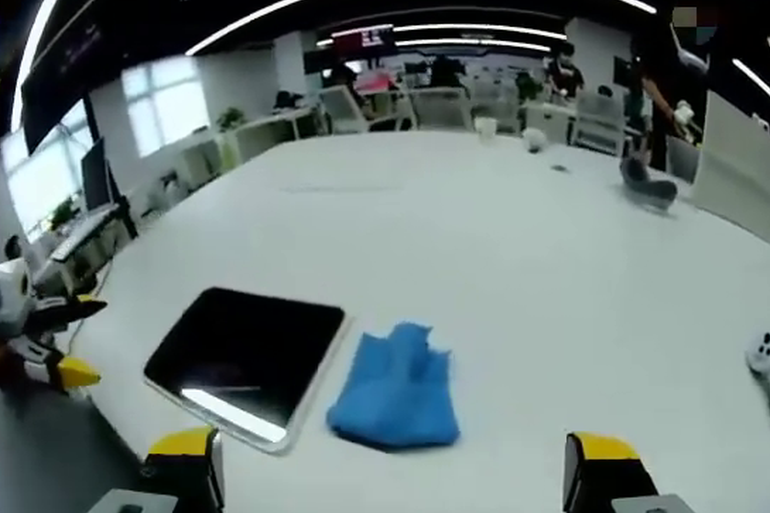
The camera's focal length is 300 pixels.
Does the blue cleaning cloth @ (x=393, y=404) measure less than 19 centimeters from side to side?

yes

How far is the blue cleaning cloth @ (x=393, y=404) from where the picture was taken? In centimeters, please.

Depth: 20.7 centimeters.

